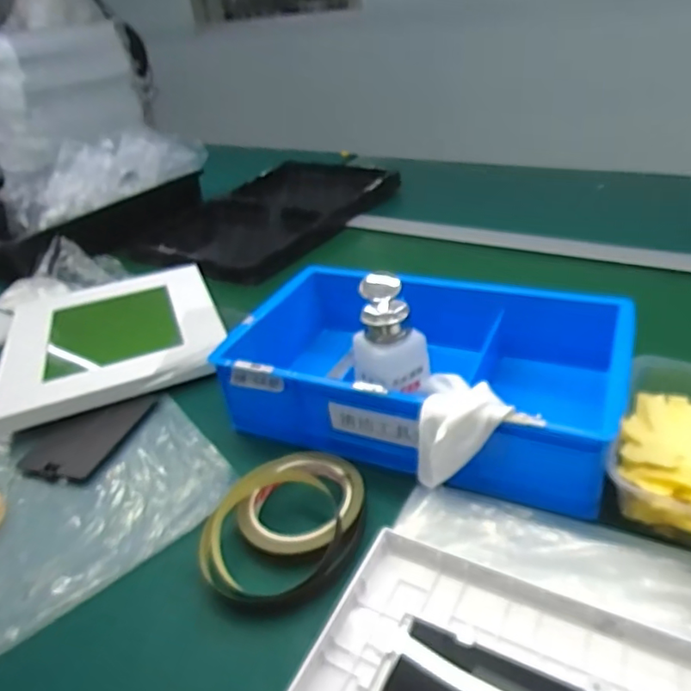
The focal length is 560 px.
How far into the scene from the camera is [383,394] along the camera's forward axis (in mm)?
447

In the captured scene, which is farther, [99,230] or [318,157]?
[318,157]

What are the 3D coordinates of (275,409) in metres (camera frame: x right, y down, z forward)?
(-0.062, 0.056, 0.509)

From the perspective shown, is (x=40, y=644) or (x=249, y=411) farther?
(x=249, y=411)

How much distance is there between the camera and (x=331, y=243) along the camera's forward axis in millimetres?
968

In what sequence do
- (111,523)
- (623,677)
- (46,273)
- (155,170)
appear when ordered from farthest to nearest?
(155,170), (46,273), (111,523), (623,677)

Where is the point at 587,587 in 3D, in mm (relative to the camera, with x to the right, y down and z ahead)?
(157, 157, 366)

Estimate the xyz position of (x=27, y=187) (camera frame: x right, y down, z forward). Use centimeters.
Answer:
(-61.0, -30.6, 109.9)

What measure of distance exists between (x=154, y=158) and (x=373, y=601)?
35.28 inches

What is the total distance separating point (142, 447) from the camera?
549 mm

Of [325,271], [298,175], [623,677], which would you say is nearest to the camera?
[623,677]

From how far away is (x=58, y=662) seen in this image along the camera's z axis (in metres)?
0.394

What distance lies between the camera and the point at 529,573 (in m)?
0.375

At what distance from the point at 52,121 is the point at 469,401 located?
4.746 ft

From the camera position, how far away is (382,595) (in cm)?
37.9

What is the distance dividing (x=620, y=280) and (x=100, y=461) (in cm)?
87.0

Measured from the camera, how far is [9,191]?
1075 mm

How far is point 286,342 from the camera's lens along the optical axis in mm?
619

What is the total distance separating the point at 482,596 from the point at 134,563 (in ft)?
0.867

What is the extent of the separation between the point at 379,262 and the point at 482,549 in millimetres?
685

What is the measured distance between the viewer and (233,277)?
847 millimetres

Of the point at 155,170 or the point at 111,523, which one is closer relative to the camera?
the point at 111,523

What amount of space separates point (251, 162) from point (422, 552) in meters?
1.008
